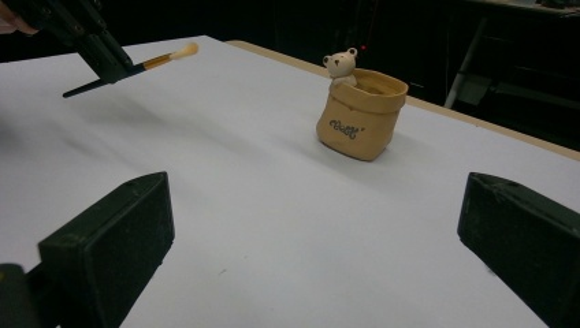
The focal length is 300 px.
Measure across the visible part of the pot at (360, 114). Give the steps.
Physical size ≈ 9.8 cm
Edges: (338, 151), (368, 70)
Size in pixels = √((368 − 338)² + (151 − 70)²) = 86 px
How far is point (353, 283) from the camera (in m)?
0.201
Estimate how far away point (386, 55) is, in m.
2.004
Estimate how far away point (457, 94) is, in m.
1.534
